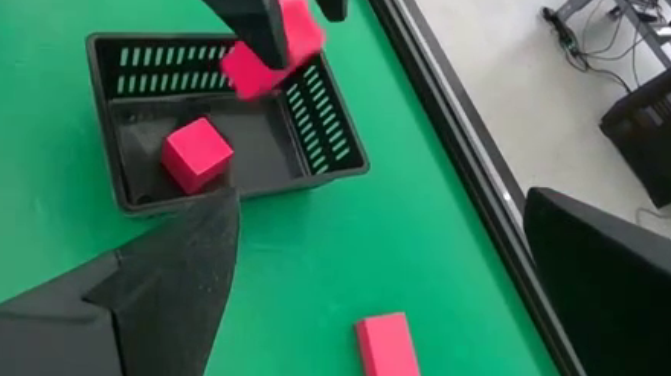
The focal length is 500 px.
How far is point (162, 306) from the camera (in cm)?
6.9
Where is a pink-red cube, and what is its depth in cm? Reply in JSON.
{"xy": [199, 152], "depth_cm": 28.6}
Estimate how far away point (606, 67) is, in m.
2.494
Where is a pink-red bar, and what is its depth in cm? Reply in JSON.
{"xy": [391, 369], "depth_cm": 28.7}
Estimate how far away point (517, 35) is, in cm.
224.9
